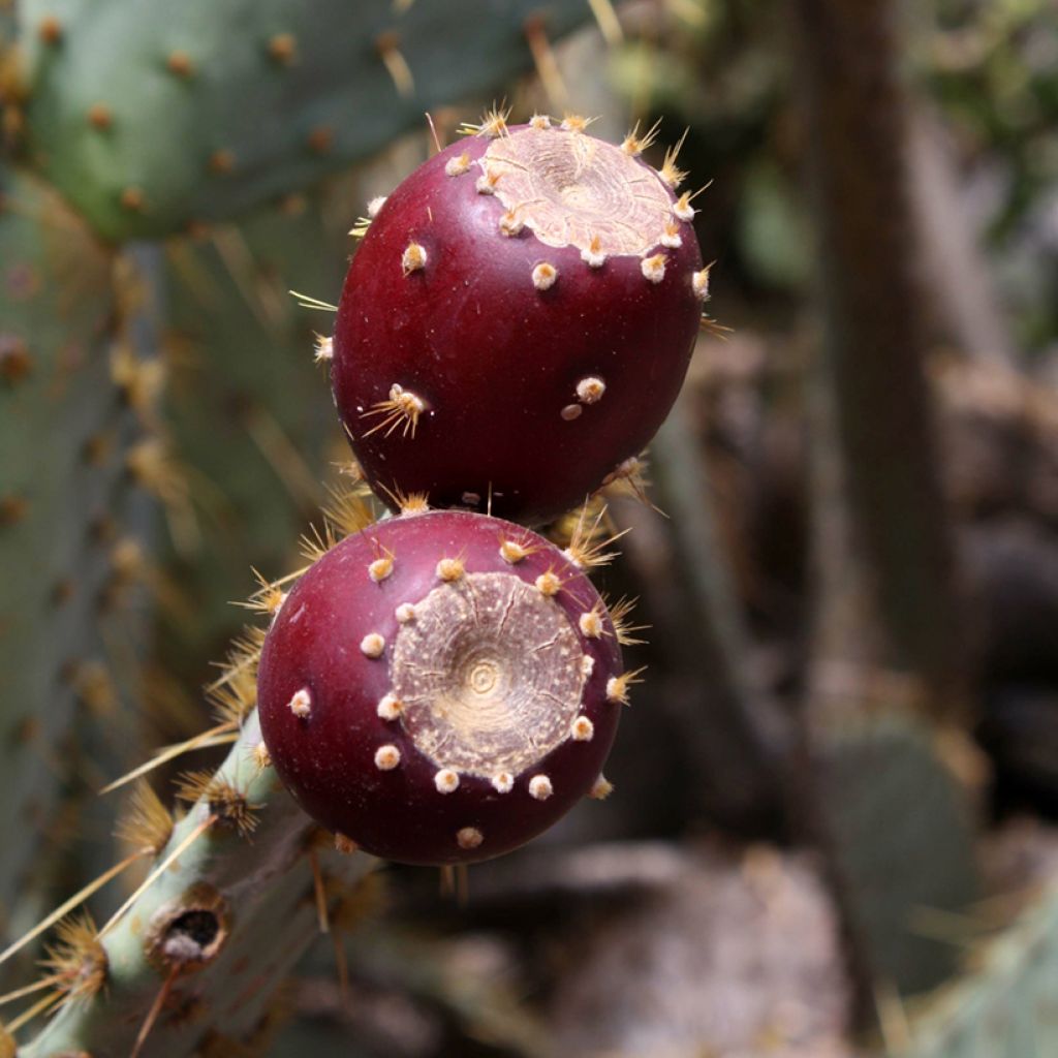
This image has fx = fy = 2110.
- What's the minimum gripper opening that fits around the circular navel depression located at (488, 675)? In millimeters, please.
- 25 millimeters
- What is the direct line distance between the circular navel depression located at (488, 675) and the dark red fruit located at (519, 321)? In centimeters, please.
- 4 centimeters
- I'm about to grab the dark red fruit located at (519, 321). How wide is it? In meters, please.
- 0.04 meters
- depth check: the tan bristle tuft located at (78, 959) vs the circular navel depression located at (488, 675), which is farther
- the tan bristle tuft
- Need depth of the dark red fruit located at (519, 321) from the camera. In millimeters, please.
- 263 millimeters
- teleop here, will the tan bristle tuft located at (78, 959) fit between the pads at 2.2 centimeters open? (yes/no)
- yes
